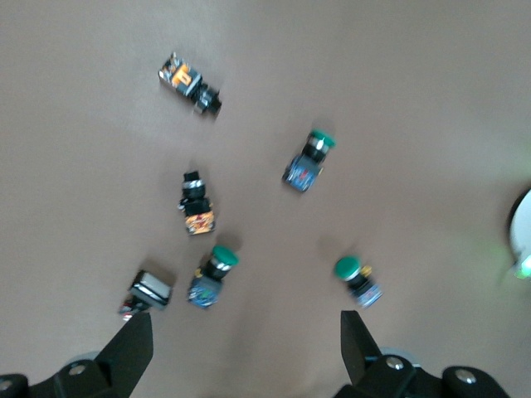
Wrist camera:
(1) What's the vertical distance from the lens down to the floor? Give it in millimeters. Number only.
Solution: 419
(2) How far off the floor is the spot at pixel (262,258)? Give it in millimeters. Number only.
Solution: 0
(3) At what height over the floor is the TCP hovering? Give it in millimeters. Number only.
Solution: 270
